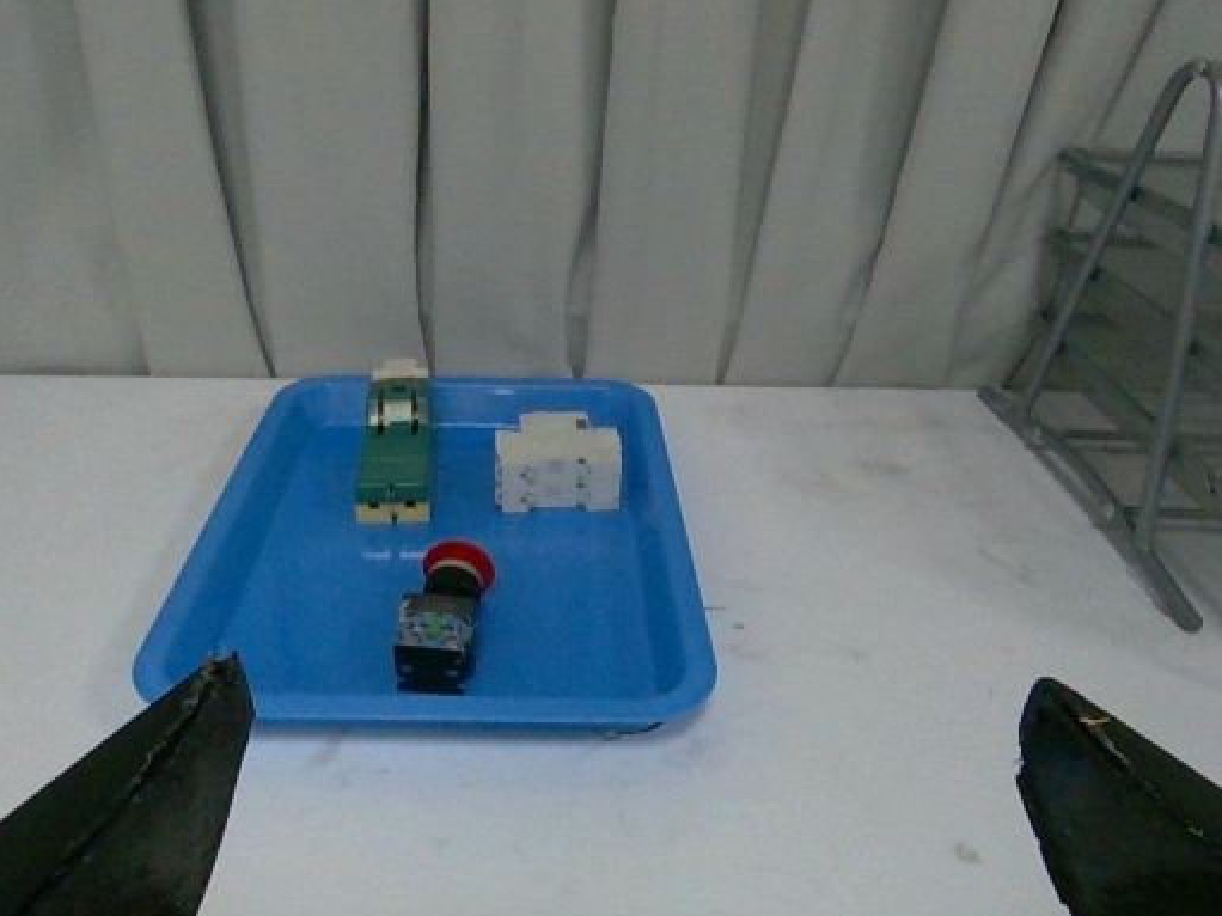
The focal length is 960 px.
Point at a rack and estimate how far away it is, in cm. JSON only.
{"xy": [1125, 412], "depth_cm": 59.9}
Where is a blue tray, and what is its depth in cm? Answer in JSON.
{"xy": [594, 632], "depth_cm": 50.6}
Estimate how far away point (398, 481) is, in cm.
58.0
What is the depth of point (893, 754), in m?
0.44
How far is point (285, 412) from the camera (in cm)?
64.2
